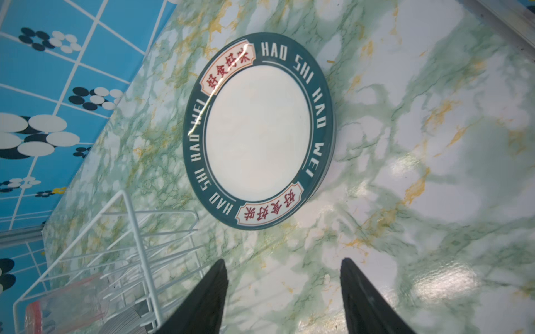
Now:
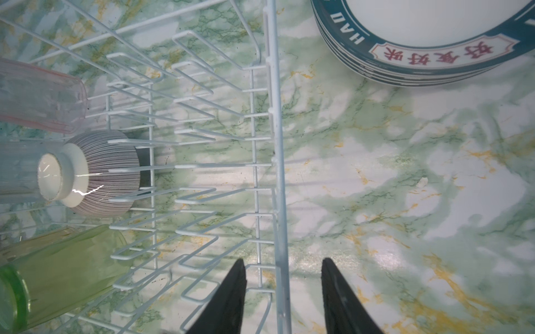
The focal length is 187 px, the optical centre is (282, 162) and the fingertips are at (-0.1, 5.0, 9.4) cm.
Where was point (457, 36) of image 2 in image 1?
[279, 186]
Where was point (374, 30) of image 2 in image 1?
[238, 195]
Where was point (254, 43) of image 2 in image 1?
[191, 207]
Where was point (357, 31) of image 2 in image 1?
[228, 201]
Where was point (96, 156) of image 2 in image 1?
out of view
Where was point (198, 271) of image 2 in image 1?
out of view
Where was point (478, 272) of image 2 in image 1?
out of view
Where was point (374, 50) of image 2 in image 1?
[238, 214]
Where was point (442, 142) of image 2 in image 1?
[324, 241]
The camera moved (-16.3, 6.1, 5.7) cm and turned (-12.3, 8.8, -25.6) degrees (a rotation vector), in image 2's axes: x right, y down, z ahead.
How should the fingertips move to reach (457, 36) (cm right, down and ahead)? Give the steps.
Match in image 1: (279, 186)
Lens distortion: small
With the camera's turn undone = (279, 186) rotated by (12.3, -8.8, 25.6) degrees = (250, 137)
Shift in x = 250 - 457 = -207 px
Pixels from centre = 250 - 282 = -32 px
Depth = (focal length · move right - pixels from centre · move ahead) / shift = (187 · (-16.3) - (-32) · 5.7) / (-207) = (-3048.1 - (-182.4)) / (-207) = -2865.7 / (-207) = 13.8 cm
Right of the camera ≈ 12.9 cm
Down from the camera ≈ -8.8 cm
Offset = (right, down, depth) - fingertips = (12.9, -8.8, 13.8) - (-0.1, 5.0, 9.4) = (13.0, -13.8, 4.4) cm
Would closing now pinch that exact spot? no
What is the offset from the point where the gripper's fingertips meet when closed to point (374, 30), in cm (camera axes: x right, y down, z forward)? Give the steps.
Match in image 1: (238, 195)
Lens distortion: small
With the camera's turn undone = (238, 195) rotated by (12.3, -8.8, 25.6) degrees = (206, 127)
Shift in x = 206 - 374 = -168 px
Pixels from centre = 206 - 282 = -76 px
Depth = (focal length · move right - pixels from centre · move ahead) / shift = (187 · (-16.3) - (-76) · 5.7) / (-168) = (-3048.1 - (-433.2)) / (-168) = -2614.9 / (-168) = 15.6 cm
Right of the camera ≈ 7.6 cm
Down from the camera ≈ -10.4 cm
Offset = (right, down, depth) - fingertips = (7.6, -10.4, 15.6) - (-0.1, 5.0, 9.4) = (7.7, -15.4, 6.2) cm
Would closing now pinch that exact spot? no
